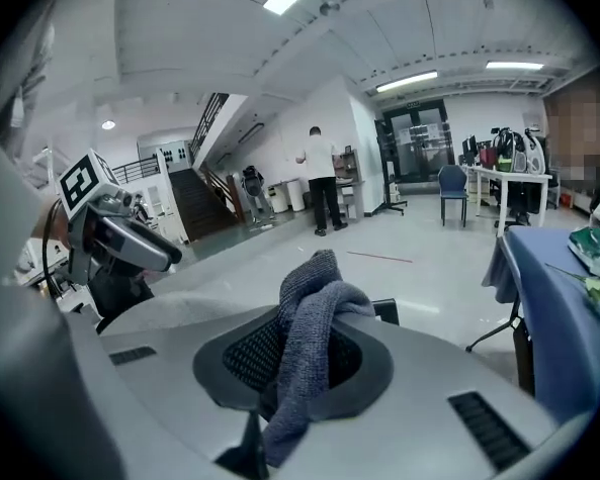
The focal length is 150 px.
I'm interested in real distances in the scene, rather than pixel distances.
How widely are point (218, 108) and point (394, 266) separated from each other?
196.84 inches

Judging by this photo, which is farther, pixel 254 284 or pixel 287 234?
pixel 287 234

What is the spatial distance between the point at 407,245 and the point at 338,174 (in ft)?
6.159

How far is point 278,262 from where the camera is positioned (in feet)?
6.387

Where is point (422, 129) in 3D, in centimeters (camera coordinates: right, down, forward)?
(342.5, -302.6, 297.3)

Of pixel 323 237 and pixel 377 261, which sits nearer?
pixel 377 261

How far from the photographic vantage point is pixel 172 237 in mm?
3379

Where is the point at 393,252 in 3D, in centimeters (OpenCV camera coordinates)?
(99.0, 13.6, 148.6)

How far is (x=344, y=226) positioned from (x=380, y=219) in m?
0.665

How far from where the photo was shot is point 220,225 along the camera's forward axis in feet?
12.578

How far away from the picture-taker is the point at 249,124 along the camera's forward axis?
3.372 meters

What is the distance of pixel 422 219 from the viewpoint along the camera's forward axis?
1.998 metres

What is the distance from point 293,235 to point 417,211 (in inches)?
92.16

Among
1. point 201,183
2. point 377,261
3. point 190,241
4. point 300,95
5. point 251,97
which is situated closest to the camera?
point 377,261

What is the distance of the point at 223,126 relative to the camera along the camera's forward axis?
2775 millimetres

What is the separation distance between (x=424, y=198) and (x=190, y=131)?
1009.1 centimetres

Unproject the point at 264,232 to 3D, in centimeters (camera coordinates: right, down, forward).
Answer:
(-56.9, -11.3, 241.6)

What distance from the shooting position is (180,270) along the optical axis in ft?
5.475

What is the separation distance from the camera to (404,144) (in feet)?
11.516

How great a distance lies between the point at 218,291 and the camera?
1.600 meters

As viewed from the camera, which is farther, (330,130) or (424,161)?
(424,161)

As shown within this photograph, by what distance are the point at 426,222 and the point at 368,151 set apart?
1.734m

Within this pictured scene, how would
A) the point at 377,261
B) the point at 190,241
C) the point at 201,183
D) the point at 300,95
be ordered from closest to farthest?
the point at 377,261 < the point at 300,95 < the point at 190,241 < the point at 201,183
